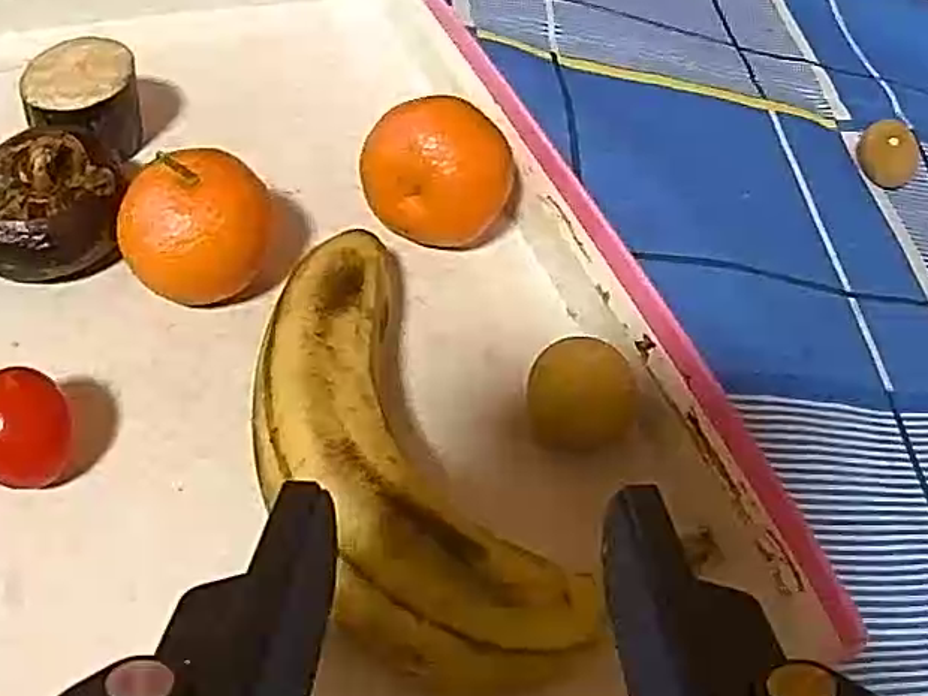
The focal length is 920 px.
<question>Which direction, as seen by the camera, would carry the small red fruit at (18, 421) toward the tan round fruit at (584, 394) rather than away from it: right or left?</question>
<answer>Right.</answer>
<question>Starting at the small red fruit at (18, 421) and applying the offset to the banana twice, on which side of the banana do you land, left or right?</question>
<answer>Right.</answer>
